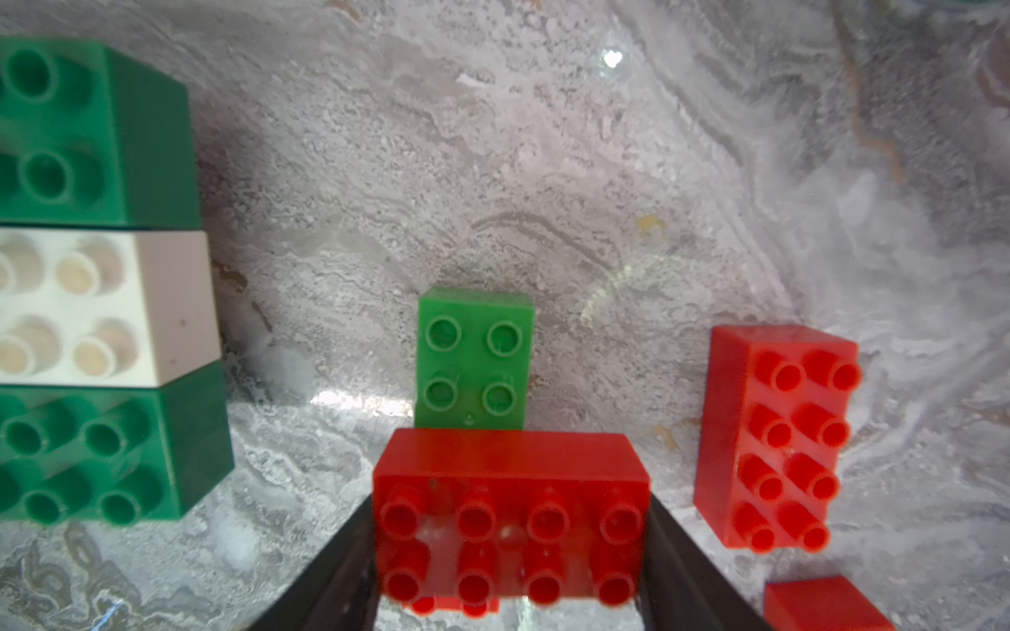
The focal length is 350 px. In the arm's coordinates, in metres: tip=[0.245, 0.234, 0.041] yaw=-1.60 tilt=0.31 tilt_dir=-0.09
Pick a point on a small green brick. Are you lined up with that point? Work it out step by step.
Small green brick: at (121, 456)
Going straight down, the gripper lands at: (508, 511)
Gap right in the picture ≈ -0.084 m
Gap up in the picture ≈ 0.024 m
Picture right, in the arm's axes = (cos(yaw), sin(yaw)) = (cos(-1.60), sin(-1.60)) = (-0.029, -1.000)
Picture up, in the arm's axes = (-sin(yaw), cos(yaw)) = (1.000, -0.029)
Move = gap right * picture right + gap up * picture up = -0.084 * (-0.029, -1.000) + 0.024 * (1.000, -0.029) = (0.026, 0.083) m
Goal = tip + move = (0.245, 0.234) + (0.026, 0.083) = (0.271, 0.317) m
Distance to move = sqrt(0.026^2 + 0.083^2) = 0.087 m
Lined up (within 0.02 m)? 0.087 >= 0.02, so no
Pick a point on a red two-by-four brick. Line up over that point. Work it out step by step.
Red two-by-four brick: at (510, 514)
Going straight down, the gripper lands at: (508, 511)
Gap right in the picture ≈ 0.000 m
Gap up in the picture ≈ 0.012 m
Picture right, in the arm's axes = (cos(yaw), sin(yaw)) = (cos(-1.60), sin(-1.60)) = (-0.029, -1.000)
Picture up, in the arm's axes = (-sin(yaw), cos(yaw)) = (1.000, -0.029)
Move = gap right * picture right + gap up * picture up = 0.000 * (-0.029, -1.000) + 0.012 * (1.000, -0.029) = (0.012, 0.000) m
Goal = tip + move = (0.245, 0.234) + (0.012, 0.000) = (0.257, 0.234) m
Distance to move = sqrt(0.012^2 + 0.000^2) = 0.012 m
Already lined up (within 0.02 m)? 0.012 < 0.02, so yes
